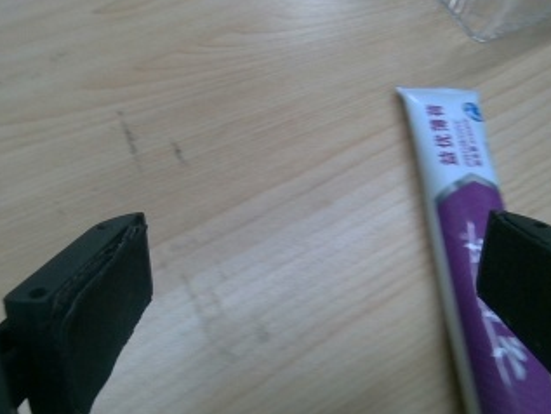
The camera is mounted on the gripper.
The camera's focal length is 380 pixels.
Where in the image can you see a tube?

(463, 207)

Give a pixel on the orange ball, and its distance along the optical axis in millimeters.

I can't find the orange ball in this picture.

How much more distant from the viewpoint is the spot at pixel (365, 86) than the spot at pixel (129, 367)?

roughly 61 mm

